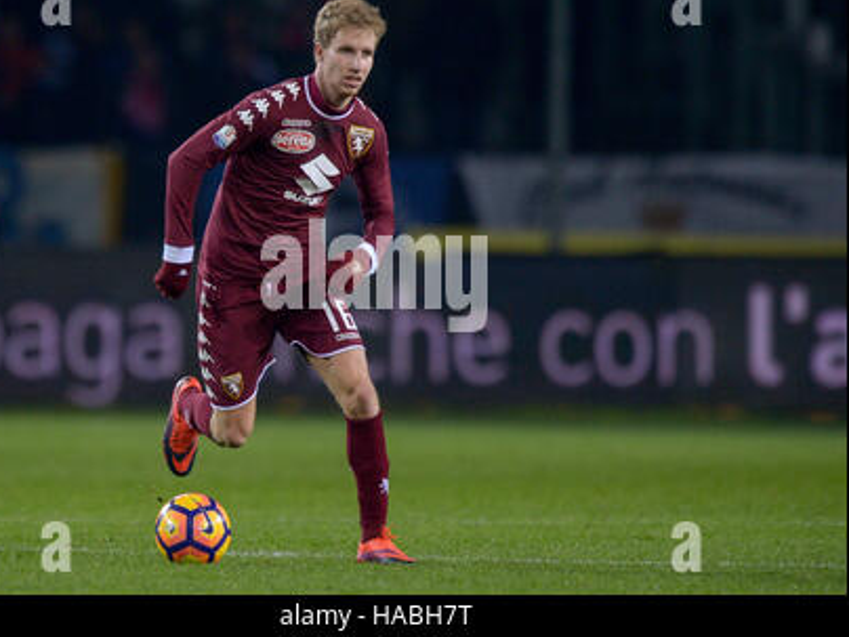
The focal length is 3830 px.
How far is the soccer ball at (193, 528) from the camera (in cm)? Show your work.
Edges: (154, 528), (232, 528)
Physical size ≈ 27.3 cm
Apparent size = 232 - 154 = 78 px
Distance = focal length * physical size / apparent size = 3830 * 27.3 / 78 = 1340.5 cm
